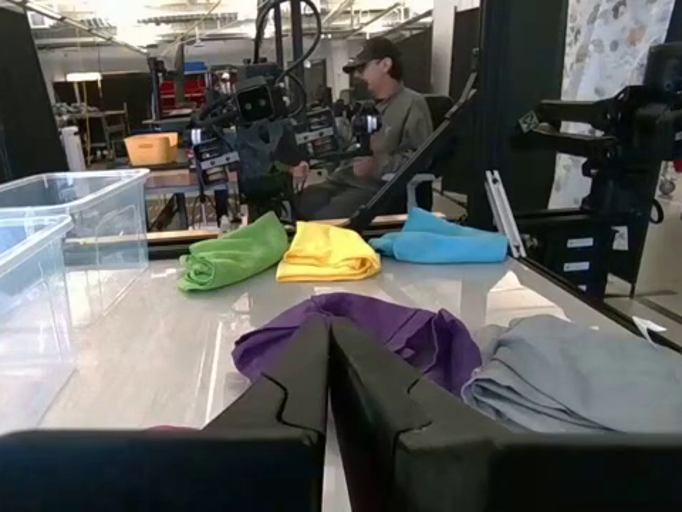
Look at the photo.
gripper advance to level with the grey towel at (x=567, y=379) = 0.20 m
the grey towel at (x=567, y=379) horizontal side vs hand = right
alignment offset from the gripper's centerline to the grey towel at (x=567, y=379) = right by 0.20 m / down by 0.15 m
